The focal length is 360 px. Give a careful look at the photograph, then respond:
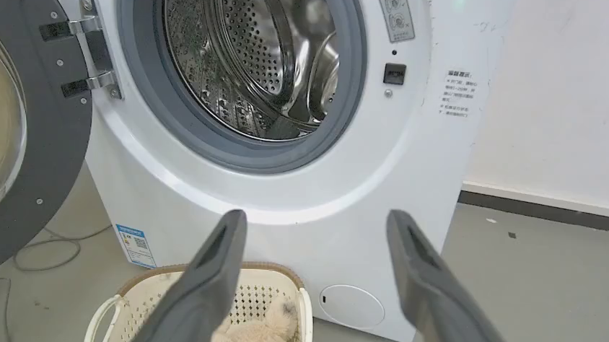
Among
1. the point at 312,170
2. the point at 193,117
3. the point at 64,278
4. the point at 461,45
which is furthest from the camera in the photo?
the point at 64,278

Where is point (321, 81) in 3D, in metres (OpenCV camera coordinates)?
(0.038, -0.202, 0.828)

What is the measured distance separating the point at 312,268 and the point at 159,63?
1.280 feet

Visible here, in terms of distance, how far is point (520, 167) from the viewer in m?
0.878

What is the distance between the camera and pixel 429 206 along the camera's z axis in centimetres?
44.0

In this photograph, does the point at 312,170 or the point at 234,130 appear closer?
the point at 312,170

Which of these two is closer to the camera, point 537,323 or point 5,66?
point 5,66

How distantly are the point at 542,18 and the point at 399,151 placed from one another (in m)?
0.560

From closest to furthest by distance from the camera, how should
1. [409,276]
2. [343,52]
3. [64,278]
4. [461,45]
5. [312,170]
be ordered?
[409,276], [461,45], [343,52], [312,170], [64,278]

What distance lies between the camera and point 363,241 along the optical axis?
50.4 centimetres

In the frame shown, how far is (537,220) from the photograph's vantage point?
0.920 m

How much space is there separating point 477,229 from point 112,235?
927mm

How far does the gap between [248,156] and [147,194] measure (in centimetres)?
21.7

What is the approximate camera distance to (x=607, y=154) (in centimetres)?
79.7

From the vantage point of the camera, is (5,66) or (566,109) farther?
(566,109)

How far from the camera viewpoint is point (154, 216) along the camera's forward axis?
2.096ft

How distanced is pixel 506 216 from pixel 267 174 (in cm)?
73.7

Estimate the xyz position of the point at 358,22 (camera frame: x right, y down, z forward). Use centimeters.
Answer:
(5.7, -15.5, 38.2)

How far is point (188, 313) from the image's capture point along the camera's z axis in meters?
0.073

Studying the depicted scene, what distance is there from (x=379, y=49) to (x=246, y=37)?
530 mm

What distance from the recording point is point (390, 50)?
1.265 feet

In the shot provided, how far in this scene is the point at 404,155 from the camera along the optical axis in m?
0.418

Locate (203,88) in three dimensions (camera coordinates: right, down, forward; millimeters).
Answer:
(-219, -177, 784)
